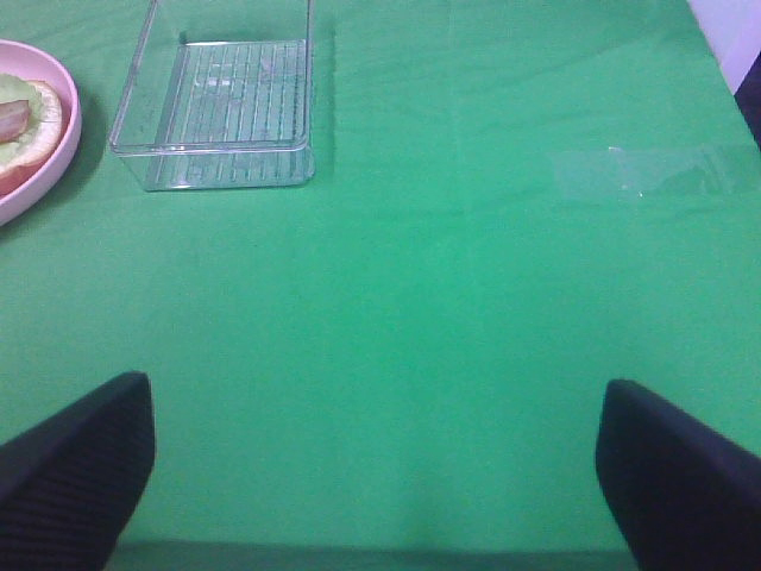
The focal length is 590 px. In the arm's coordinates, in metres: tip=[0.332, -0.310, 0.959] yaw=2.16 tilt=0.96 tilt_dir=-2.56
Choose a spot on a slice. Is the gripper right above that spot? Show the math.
Slice: pixel (25, 154)
Going straight down, the gripper lands at: (368, 570)
Offset right in the image ≈ -0.241 m
Offset up in the image ≈ 0.264 m
Image right, in the arm's axes = (cos(yaw), sin(yaw)) = (cos(2.16), sin(2.16)) = (-0.556, 0.831)
Image up, in the arm's axes = (-sin(yaw), cos(yaw)) = (-0.831, -0.556)
Move = offset right * image right + offset up * image up = -0.241 * (-0.556, 0.831) + 0.264 * (-0.831, -0.556) = (-0.085, -0.347) m
Target = tip + move = (0.332, -0.310) + (-0.085, -0.347) = (0.247, -0.657) m
Distance to move = sqrt((-0.085)^2 + (-0.347)^2) = 0.357 m
Lined up (within 0.02 m)? 0.357 >= 0.02, so no
